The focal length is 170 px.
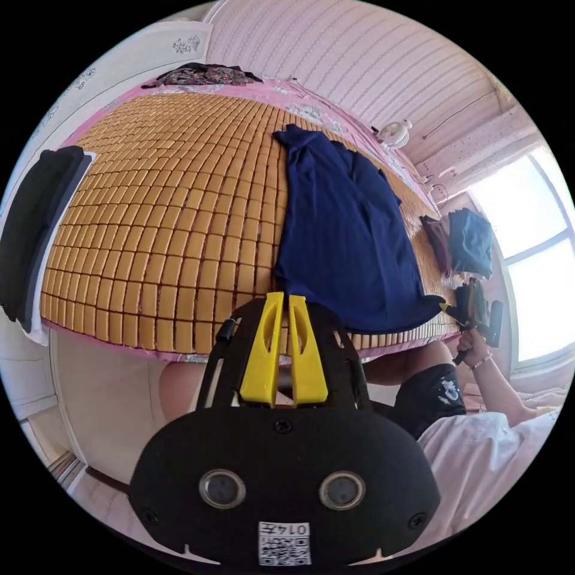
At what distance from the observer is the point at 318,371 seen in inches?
2.74

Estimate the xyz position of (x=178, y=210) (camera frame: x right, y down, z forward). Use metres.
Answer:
(-0.152, -0.112, 0.182)

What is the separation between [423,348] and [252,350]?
59.8cm

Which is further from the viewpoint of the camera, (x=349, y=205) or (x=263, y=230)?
(x=349, y=205)

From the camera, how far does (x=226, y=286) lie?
188 millimetres

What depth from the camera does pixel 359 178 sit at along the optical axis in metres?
0.36

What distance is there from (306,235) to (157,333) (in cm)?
24.2

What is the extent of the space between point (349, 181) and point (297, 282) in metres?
0.31

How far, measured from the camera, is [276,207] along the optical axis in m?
0.25

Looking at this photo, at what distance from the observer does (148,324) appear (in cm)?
14.7

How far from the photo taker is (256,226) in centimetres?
22.3

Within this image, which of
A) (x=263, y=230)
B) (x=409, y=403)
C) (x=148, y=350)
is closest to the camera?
(x=148, y=350)

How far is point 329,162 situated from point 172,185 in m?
0.35

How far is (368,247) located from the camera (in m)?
0.31

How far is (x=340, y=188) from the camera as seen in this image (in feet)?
1.06

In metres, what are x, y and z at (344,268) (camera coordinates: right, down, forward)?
(0.090, -0.042, 0.273)

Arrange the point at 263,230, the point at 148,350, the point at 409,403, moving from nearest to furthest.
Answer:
the point at 148,350 → the point at 263,230 → the point at 409,403

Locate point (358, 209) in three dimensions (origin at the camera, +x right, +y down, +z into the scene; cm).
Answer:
(15.2, -18.9, 33.5)

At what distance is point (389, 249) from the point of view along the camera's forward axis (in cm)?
35.3

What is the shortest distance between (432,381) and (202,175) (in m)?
0.67

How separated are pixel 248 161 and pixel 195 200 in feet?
0.46

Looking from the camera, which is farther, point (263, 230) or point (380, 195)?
point (380, 195)
